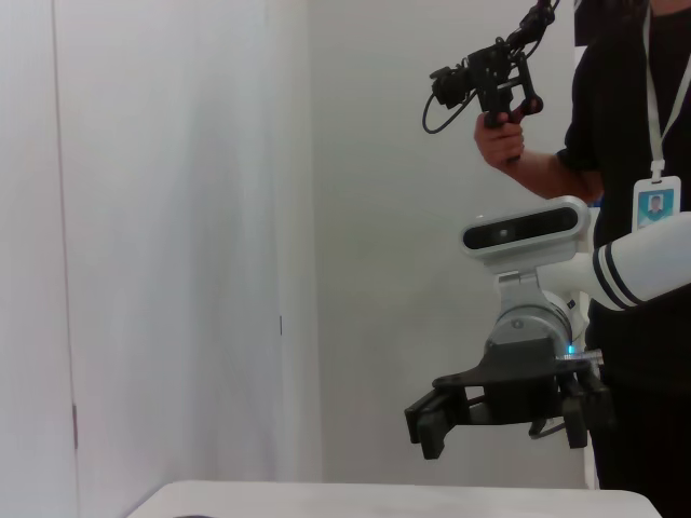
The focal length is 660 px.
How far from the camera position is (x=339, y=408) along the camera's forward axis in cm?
183.8

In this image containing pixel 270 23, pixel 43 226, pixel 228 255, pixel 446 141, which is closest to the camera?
pixel 43 226

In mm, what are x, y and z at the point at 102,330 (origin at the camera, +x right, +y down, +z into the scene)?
(-250, 73, 702)

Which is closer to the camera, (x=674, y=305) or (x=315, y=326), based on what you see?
(x=674, y=305)

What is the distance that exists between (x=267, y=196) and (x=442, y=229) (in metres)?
0.616

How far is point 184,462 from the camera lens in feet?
2.937

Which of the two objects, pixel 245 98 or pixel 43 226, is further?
pixel 245 98

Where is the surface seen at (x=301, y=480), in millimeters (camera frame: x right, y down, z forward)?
(-86, 514, 1550)

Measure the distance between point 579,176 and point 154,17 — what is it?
0.716 m

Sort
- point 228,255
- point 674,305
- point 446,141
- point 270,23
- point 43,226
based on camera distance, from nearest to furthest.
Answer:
point 43,226 < point 674,305 < point 228,255 < point 270,23 < point 446,141

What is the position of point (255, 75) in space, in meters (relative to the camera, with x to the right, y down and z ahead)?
(-0.161, -0.364, 1.281)

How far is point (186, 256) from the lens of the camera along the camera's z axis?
0.920 metres

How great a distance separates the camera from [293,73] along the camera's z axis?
1596mm

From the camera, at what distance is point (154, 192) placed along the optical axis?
0.834 metres

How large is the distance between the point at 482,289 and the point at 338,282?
0.390 m

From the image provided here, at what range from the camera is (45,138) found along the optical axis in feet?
2.026

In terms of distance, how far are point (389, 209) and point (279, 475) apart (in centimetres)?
77.3

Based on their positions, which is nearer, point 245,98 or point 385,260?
point 245,98

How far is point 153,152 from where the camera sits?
83.4 cm

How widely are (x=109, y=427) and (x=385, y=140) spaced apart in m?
1.253

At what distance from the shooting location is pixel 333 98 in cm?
181.2

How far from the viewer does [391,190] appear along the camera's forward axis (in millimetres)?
1794

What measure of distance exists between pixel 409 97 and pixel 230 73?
0.759 metres
